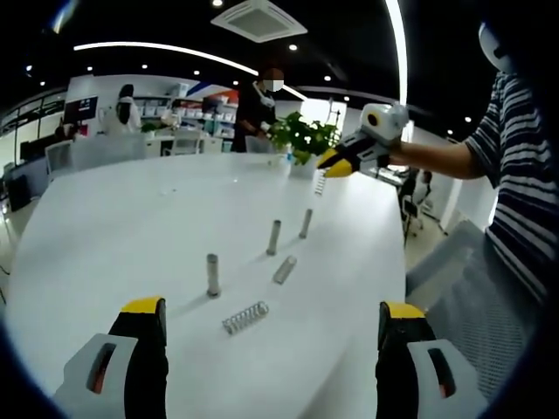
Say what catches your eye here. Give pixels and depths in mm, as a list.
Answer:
- potted plant (301,139): 850 mm

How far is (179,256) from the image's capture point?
24.2cm

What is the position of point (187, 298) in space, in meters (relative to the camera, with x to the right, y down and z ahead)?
(-0.103, 0.095, 0.180)

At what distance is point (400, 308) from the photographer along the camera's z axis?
0.269ft

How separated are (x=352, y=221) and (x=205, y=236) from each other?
0.384 metres

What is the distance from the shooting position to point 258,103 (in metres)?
1.330

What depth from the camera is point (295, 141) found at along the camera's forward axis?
2.838 feet

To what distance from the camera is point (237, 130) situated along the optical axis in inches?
58.12

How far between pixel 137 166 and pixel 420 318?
981 millimetres

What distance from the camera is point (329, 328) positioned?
17.8 centimetres

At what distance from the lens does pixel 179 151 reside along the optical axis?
2393 mm

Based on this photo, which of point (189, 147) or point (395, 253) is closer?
point (395, 253)

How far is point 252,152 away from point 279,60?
368.3cm

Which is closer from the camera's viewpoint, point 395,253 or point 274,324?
point 274,324

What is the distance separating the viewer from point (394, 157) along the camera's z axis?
0.291 metres

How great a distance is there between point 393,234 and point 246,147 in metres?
1.333

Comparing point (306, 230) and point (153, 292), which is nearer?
point (153, 292)

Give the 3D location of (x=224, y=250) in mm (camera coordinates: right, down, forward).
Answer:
(-83, 53, 277)
